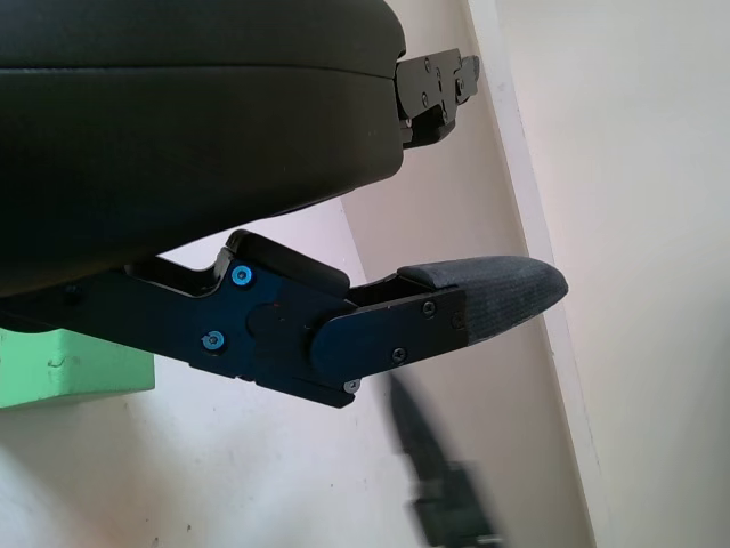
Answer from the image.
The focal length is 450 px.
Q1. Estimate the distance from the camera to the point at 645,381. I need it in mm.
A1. It's about 748 millimeters away.

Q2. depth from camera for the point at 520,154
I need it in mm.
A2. Somewhere near 637 millimeters.

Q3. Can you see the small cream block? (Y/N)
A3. N

